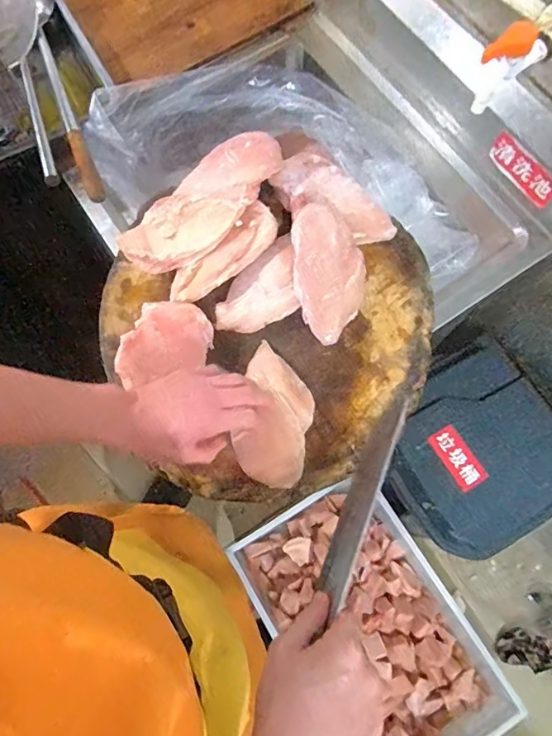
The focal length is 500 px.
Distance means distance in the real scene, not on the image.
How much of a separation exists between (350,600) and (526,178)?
3.248 ft

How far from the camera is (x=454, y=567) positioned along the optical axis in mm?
1325

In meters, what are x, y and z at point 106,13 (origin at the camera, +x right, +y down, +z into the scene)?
(-0.307, -0.640, 0.897)

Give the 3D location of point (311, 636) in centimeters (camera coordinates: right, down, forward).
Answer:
(2.8, 21.5, 39.8)

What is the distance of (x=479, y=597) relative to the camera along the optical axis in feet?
4.269

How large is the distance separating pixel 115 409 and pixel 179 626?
0.668 ft

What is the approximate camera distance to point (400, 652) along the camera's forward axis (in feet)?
3.852

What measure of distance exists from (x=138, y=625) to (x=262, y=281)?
1.384 ft

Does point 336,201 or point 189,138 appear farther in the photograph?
point 189,138

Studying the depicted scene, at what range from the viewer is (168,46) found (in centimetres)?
84.2

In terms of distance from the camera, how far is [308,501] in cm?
127.0

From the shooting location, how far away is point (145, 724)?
0.258m

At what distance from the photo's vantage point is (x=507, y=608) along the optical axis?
127.1 centimetres

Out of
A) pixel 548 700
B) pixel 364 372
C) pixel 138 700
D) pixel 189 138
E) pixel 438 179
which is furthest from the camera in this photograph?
pixel 548 700

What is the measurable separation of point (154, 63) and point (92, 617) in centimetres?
86.1

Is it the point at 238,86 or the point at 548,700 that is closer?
the point at 238,86

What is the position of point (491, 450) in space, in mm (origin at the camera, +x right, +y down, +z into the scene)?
(430, 166, 1013)

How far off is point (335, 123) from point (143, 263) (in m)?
0.442

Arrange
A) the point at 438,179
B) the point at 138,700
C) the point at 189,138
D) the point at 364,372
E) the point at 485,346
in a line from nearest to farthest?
the point at 138,700, the point at 364,372, the point at 438,179, the point at 189,138, the point at 485,346

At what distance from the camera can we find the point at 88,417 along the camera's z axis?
0.471 meters

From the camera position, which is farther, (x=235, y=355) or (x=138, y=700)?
(x=235, y=355)

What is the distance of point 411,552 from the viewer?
1.271 meters

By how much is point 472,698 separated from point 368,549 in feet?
1.312
